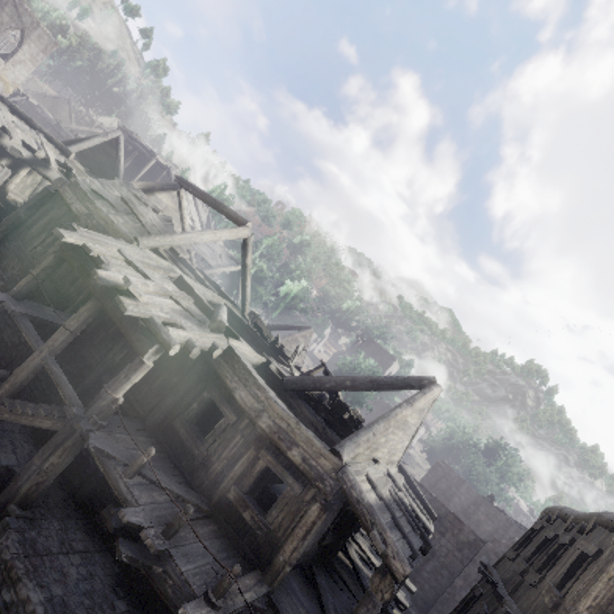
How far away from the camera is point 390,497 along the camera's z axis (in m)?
15.1

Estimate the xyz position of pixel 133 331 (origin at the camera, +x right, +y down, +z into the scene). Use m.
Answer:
(-4.20, 0.55, 11.95)

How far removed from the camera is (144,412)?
13.6 metres

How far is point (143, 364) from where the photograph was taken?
11.7m

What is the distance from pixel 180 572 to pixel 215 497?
2.68 m

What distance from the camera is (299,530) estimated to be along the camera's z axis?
11.6 meters

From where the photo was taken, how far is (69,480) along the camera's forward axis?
44.6 ft

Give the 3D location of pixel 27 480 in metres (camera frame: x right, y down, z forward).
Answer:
(-6.36, 3.88, 11.37)

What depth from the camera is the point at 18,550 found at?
405 inches

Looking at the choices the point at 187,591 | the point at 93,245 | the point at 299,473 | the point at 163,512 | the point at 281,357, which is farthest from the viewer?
the point at 281,357

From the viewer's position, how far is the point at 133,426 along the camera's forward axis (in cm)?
1290

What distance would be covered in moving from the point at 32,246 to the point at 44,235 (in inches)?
22.2

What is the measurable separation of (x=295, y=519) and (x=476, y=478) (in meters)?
56.3

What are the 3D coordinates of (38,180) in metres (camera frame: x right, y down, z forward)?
(-13.95, -6.56, 24.89)

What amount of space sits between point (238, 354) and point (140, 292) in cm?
328

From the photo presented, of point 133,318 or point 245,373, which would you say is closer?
point 133,318

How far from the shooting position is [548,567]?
39.8 feet

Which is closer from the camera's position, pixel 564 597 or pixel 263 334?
pixel 564 597

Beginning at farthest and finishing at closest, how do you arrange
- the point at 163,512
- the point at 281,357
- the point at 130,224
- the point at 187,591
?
1. the point at 281,357
2. the point at 130,224
3. the point at 163,512
4. the point at 187,591

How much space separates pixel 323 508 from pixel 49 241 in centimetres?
1257

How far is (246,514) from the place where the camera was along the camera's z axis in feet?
39.5

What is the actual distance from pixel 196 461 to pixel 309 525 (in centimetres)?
330

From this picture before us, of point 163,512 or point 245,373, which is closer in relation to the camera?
point 163,512
